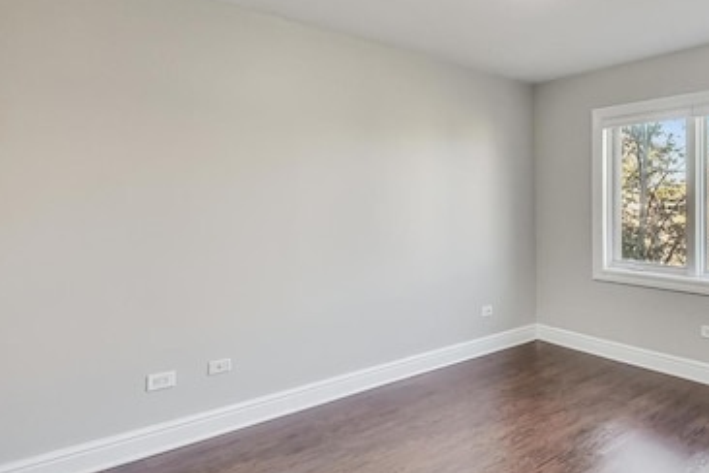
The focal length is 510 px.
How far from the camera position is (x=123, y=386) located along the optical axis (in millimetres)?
3092

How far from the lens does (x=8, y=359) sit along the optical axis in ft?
9.28

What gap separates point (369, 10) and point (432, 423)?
2.64 metres

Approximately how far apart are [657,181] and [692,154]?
39 cm

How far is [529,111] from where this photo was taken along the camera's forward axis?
4852mm

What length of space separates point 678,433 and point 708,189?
6.31ft

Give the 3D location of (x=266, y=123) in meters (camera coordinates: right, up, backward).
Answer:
(-0.52, 0.73, -3.43)

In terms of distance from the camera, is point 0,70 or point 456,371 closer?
point 0,70

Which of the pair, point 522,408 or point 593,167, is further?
point 593,167

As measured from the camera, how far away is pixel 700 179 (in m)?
3.57

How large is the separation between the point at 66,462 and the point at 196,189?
59.8 inches

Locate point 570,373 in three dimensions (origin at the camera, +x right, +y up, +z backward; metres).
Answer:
(1.77, -1.11, -3.92)

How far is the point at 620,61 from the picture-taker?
3.91 m

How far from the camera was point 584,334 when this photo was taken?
14.7ft

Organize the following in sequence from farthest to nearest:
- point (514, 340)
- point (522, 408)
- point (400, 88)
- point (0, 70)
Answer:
point (514, 340), point (400, 88), point (522, 408), point (0, 70)

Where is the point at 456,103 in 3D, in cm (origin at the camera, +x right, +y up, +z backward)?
(91, 116, -432)

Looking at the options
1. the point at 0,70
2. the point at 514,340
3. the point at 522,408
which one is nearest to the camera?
the point at 0,70

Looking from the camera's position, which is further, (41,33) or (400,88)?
(400,88)

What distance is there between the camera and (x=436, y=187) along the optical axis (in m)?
4.24

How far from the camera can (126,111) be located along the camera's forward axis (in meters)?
3.02

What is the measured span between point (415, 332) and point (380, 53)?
7.28ft

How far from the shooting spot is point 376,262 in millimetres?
3934

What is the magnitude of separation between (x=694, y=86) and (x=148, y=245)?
3.93 m
